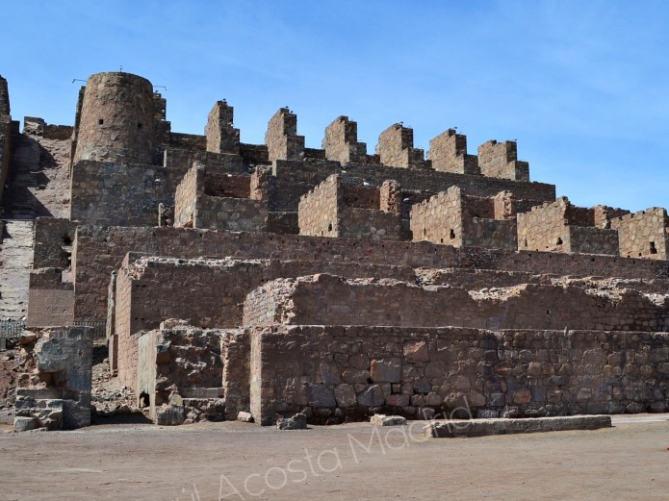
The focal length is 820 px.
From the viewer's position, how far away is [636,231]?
86.5 feet

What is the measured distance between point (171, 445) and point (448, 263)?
12.0 meters

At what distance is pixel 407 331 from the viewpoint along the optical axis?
10.6m

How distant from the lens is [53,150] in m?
35.5

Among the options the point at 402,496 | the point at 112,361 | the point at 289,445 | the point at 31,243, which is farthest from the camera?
the point at 31,243

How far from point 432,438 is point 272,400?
2.14m

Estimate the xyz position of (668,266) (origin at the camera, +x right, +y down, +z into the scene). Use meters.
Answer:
(9.09, 0.45, 22.08)

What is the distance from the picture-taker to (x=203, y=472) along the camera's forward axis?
6767mm

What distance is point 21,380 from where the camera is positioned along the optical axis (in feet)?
39.0

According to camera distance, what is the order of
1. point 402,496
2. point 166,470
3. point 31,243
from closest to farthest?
point 402,496
point 166,470
point 31,243

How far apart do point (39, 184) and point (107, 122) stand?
5.14 metres

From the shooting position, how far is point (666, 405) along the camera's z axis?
12.1m

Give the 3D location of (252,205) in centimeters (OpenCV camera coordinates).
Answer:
(-215, -119, 2166)

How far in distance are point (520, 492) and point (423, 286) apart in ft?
27.5

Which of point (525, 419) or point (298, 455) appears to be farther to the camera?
point (525, 419)

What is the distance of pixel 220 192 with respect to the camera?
75.5ft

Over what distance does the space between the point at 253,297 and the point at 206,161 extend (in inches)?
670

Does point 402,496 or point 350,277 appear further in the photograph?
point 350,277

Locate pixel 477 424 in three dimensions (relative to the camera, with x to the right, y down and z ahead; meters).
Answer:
(1.63, 1.98, 9.29)

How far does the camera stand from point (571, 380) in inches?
447

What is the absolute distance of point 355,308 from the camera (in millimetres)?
13135

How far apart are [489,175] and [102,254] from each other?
2257 cm

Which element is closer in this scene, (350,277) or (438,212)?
(350,277)
